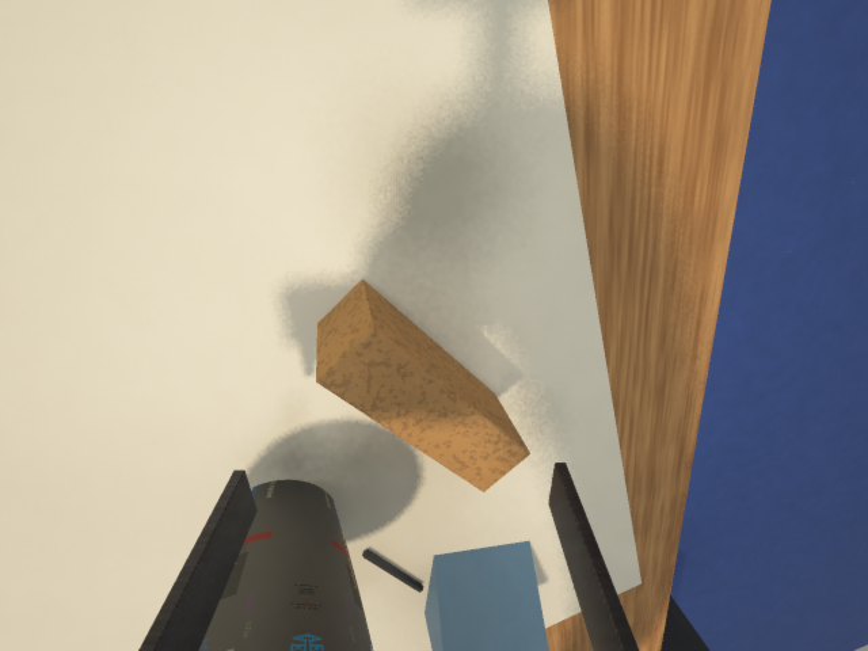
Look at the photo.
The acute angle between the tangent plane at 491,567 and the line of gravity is 39°.
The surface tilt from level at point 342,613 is 81°.
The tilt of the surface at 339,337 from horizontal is 90°.
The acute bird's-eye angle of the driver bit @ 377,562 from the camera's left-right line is 56°.
